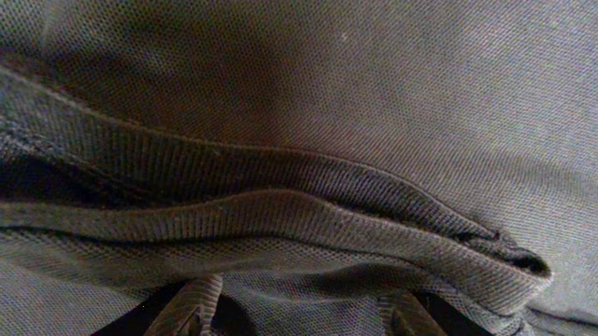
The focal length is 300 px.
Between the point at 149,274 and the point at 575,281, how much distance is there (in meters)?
0.14

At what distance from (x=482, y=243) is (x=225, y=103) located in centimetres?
8.5

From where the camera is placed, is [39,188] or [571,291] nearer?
[39,188]

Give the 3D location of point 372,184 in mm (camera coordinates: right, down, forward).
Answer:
(20, 4, 83)

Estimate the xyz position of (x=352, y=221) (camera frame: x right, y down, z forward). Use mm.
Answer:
(13, 14, 78)

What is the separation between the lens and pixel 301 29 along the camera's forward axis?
7.6 centimetres

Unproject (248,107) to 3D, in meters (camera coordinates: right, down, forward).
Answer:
(-0.014, -0.016, 0.079)

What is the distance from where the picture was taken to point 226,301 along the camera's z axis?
91 millimetres

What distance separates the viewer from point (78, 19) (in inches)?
2.76

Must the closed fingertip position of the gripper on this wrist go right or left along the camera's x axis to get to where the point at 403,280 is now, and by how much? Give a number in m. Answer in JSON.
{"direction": "right", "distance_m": 0.029}

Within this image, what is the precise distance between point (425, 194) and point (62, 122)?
94 millimetres

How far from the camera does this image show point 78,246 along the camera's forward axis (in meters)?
0.07

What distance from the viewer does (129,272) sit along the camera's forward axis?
0.08 metres

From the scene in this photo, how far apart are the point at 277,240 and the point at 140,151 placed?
4.1cm

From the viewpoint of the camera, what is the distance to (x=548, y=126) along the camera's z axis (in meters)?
0.09

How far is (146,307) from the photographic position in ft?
0.21

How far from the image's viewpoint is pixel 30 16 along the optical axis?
2.74 inches

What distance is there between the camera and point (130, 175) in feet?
0.25

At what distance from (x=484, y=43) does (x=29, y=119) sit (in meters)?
0.12

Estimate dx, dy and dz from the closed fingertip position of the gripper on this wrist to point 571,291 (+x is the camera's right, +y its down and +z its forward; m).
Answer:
(0.096, 0.009, 0.010)

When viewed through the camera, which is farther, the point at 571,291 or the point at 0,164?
the point at 571,291

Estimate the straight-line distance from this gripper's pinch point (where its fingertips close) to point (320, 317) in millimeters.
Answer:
14

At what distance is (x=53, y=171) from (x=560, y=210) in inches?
5.71
